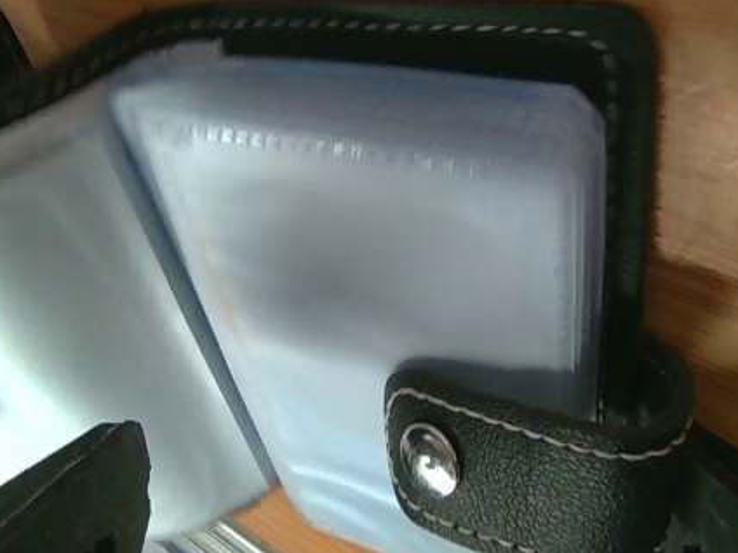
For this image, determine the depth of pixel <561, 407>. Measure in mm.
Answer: 82 mm.
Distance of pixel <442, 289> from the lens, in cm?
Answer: 8.0 cm, roughly.
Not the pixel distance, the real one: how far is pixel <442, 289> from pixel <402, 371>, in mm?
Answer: About 15 mm apart.
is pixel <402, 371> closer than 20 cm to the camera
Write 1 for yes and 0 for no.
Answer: 1
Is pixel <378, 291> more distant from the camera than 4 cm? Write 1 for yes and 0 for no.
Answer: 1
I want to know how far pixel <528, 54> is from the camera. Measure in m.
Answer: Around 0.071 m.
